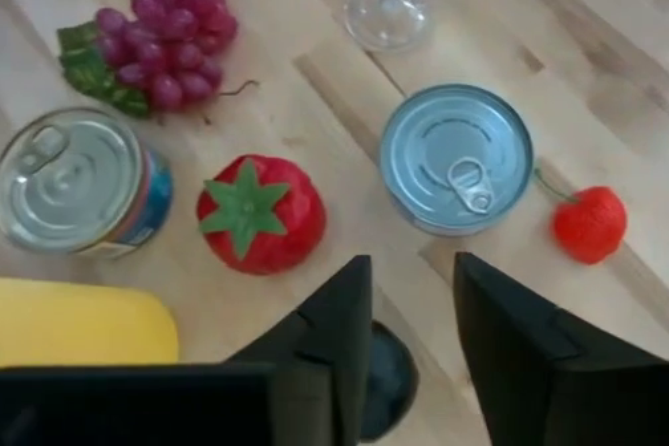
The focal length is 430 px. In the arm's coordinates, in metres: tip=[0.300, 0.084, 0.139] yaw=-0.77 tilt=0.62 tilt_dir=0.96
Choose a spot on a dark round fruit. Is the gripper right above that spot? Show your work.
Dark round fruit: pixel (385, 373)
Where the gripper would land: (426, 299)
Error right in the picture ≈ -0.019 m
Error up in the picture ≈ -0.035 m
Picture right, in the arm's axes = (cos(yaw), sin(yaw)) = (cos(-0.77), sin(-0.77)) = (0.718, -0.696)
Picture up, in the arm's axes = (-sin(yaw), cos(yaw)) = (0.696, 0.718)
Move = error right × picture right + error up × picture up = -0.019 × (0.718, -0.696) + (-0.035) × (0.696, 0.718) = (-0.038, -0.012) m
Goal = tip + move = (0.300, 0.084) + (-0.038, -0.012) = (0.262, 0.072) m
Length of the move = √((-0.038)² + (-0.012)²) = 0.040 m
Lined up (within 0.02 m)? 0.040 ≥ 0.02, so no
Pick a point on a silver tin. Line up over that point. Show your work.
Silver tin: pixel (455, 158)
Where the gripper would land: (426, 299)
Error right in the picture ≈ 0.018 m
Error up in the picture ≈ 0.076 m
Picture right, in the arm's axes = (cos(yaw), sin(yaw)) = (cos(-0.77), sin(-0.77)) = (0.718, -0.696)
Picture up, in the arm's axes = (-sin(yaw), cos(yaw)) = (0.696, 0.718)
Move = error right × picture right + error up × picture up = 0.018 × (0.718, -0.696) + 0.076 × (0.696, 0.718) = (0.066, 0.042) m
Goal = tip + move = (0.300, 0.084) + (0.066, 0.042) = (0.366, 0.126) m
Length of the move = √(0.066² + 0.042²) = 0.078 m
Lined up to begin with (within 0.02 m)? 0.078 ≥ 0.02, so no
